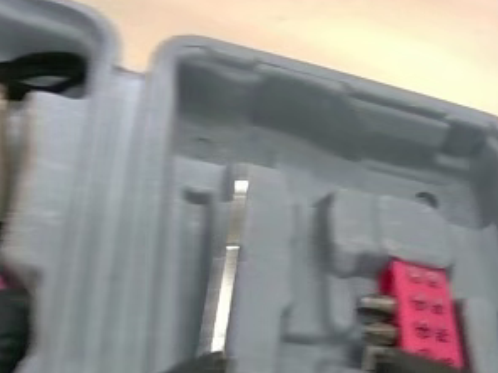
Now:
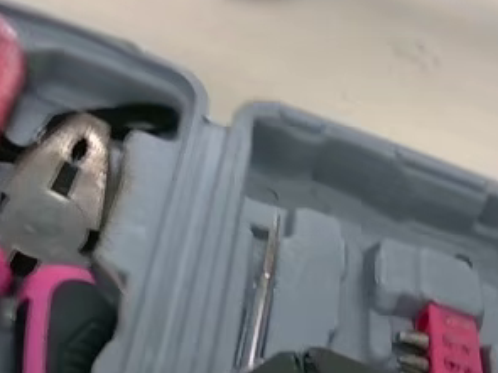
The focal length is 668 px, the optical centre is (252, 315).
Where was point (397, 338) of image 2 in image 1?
[359, 304]
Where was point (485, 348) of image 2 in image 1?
[458, 304]
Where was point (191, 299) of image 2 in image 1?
[119, 291]
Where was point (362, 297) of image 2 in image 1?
[317, 260]
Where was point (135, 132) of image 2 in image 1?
[35, 92]
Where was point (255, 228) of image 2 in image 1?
[189, 193]
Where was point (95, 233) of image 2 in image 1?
out of view
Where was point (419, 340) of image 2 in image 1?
[385, 304]
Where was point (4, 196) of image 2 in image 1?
out of view
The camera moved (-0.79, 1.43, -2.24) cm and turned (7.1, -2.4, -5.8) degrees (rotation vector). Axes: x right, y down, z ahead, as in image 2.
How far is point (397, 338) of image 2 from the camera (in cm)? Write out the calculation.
In image 1: (359, 304)
Lens distortion: small
Corrected for the turn = (359, 304) rotated by (-7.1, 2.4, 5.8) degrees = (385, 400)
Parallax in y = 400 − 338 = 62 px
Pixels from centre = 400 − 315 = 85 px
Depth = (focal length × move down − pixels from centre × move ahead) ÷ parallax = (668 × 1.43 − 85 × (-2.24)) ÷ 62 = (955.24 − (-190.4)) ÷ 62 = 1145.64 ÷ 62 = 18.5 cm
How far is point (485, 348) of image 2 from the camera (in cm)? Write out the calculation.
In image 1: (458, 304)
Lens distortion: small
Corrected for the turn = (458, 304) rotated by (-7.1, 2.4, 5.8) degrees = (487, 410)
Parallax in y = 410 − 348 = 62 px
Pixels from centre = 410 − 315 = 95 px
Depth = (focal length × move down − pixels from centre × move ahead) ÷ parallax = (668 × 1.43 − 95 × (-2.24)) ÷ 62 = (955.24 − (-212.8)) ÷ 62 = 1168.04 ÷ 62 = 18.8 cm
